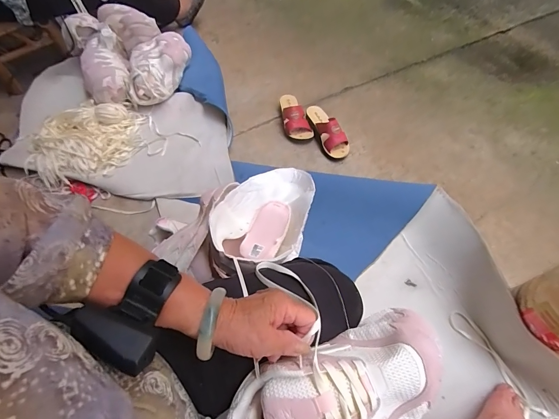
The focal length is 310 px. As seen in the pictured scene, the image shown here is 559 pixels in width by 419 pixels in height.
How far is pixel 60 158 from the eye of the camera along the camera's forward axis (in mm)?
981

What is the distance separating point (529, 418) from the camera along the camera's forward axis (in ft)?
2.036

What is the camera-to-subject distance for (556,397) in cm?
61.1

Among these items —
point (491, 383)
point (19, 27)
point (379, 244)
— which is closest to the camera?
point (491, 383)

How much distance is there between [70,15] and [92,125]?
43.1 cm

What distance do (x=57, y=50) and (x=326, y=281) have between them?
1383mm

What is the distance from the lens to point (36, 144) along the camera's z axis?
3.350ft

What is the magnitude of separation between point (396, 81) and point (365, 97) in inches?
6.48

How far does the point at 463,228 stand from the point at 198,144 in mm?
804

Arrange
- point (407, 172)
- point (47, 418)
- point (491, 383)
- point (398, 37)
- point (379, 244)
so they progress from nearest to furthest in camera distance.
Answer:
point (47, 418) → point (491, 383) → point (379, 244) → point (407, 172) → point (398, 37)

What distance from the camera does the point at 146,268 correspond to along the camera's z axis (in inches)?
11.18

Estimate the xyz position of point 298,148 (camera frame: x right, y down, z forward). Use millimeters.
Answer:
(63, -203, 1039)

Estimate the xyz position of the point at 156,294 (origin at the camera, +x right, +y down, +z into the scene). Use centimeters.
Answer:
(-10.9, 7.5, 27.5)

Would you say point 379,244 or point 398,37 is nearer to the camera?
point 379,244

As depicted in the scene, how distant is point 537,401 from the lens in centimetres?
62.8

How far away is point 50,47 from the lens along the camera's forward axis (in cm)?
117.7

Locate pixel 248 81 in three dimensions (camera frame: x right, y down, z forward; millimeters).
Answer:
(-121, -500, 1220)

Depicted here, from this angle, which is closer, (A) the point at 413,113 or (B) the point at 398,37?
(A) the point at 413,113

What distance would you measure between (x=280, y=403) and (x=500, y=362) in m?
0.615

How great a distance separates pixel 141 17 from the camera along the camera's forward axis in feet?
3.538

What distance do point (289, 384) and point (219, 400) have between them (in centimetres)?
9.9

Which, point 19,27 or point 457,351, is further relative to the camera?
point 19,27

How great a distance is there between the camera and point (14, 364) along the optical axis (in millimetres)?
173
